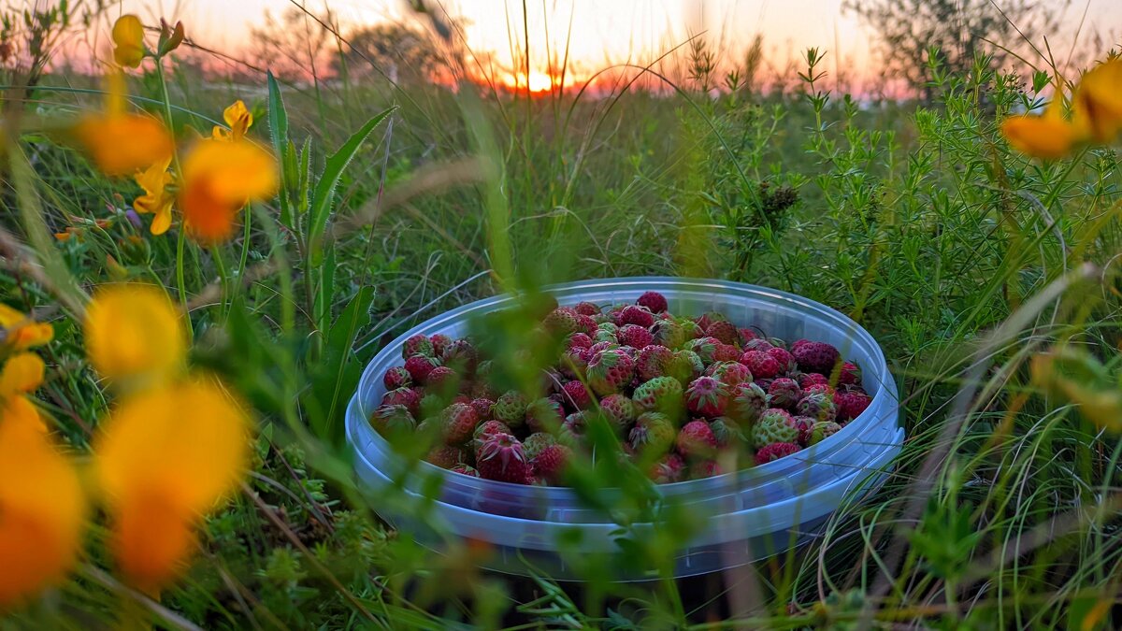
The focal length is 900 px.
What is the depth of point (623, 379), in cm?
34.4
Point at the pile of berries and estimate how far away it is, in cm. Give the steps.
Pixel: (629, 393)
Endpoints: (374, 413), (858, 386)
Apparent size = sqrt((858 - 374)^2 + (413 - 386)^2) = 485 px
True size: about 18.3 cm
Depth = focal length * true size / apparent size = 900 * 18.3 / 485 = 34.0 cm
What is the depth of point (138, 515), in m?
0.131
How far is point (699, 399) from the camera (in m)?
0.333
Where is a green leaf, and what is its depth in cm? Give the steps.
Pixel: (333, 180)
Endpoints: (310, 262), (394, 106)
Apparent size = sqrt((394 - 310)^2 + (262 - 106)^2) = 177 px
True size: about 6.3 cm
Depth = focal length * true size / apparent size = 900 * 6.3 / 177 = 32.0 cm
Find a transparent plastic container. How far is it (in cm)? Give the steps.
Pixel: (719, 497)
Endpoints: (360, 475), (899, 422)
Apparent size = sqrt((899 - 360)^2 + (475 - 422)^2) = 542 px
True size: about 17.4 cm
Depth = focal length * true size / apparent size = 900 * 17.4 / 542 = 28.9 cm
